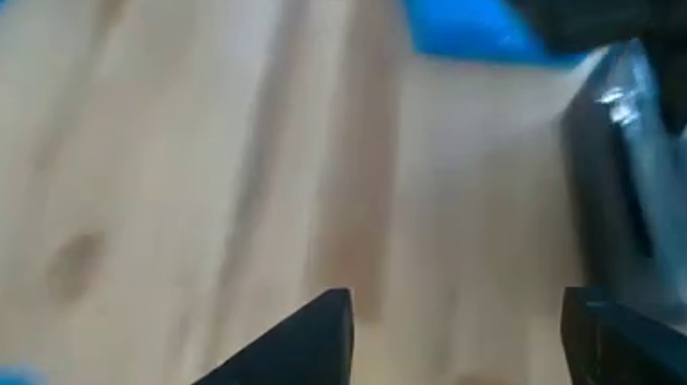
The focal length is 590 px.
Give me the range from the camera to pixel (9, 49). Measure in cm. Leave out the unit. 33.1
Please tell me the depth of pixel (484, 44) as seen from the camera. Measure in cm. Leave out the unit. 40.8
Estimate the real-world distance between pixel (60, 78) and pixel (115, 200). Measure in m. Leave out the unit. 0.077
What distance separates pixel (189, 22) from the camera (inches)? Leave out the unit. 14.5
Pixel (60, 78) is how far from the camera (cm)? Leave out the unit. 33.0
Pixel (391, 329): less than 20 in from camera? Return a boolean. true
